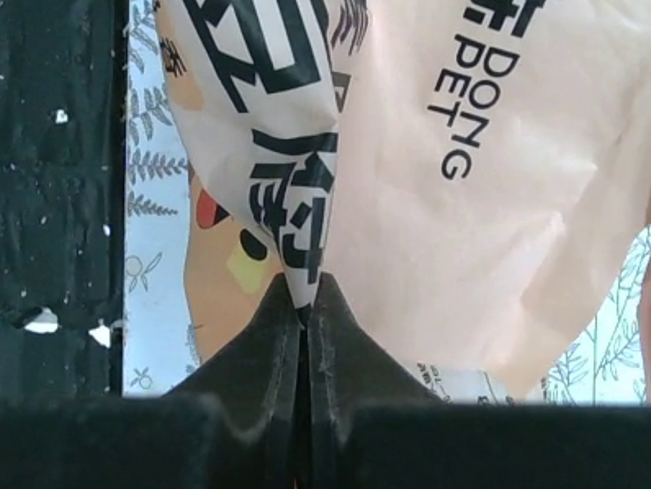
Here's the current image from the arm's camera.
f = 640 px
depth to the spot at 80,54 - 26.6 cm
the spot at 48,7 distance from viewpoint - 26.3 cm
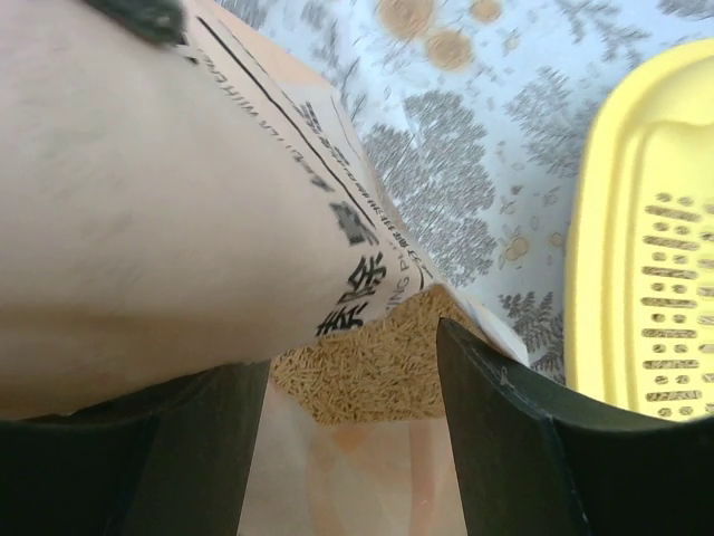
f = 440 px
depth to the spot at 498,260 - 28.1 cm
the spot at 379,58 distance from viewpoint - 29.9 cm
